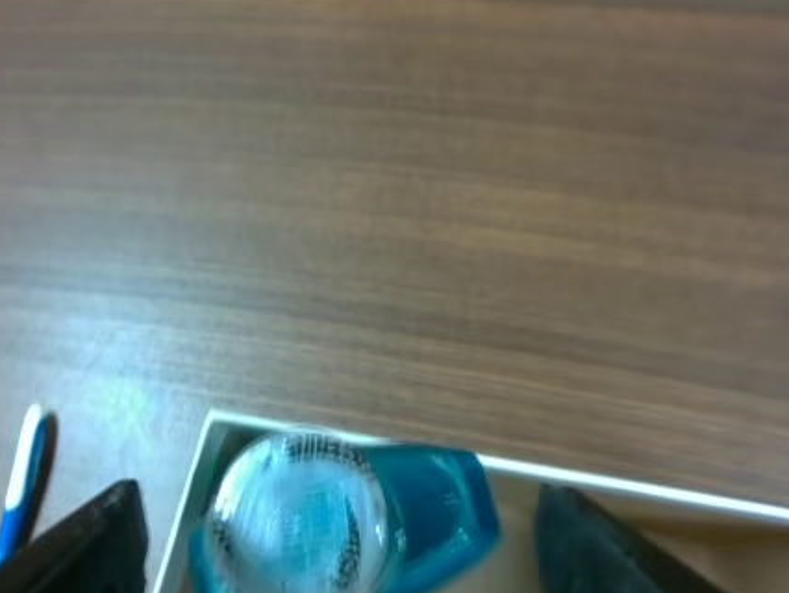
> How far must the fingertips go to be at the bottle at (x=345, y=523)?
About 0.6 cm
> is the toothbrush at (x=30, y=479) left of the jaws
(Y/N)
Y
> Teleop check — nudging the hand 9 cm forward, would it still be short of the toothbrush at (x=30, y=479)? (Y/N)
Y
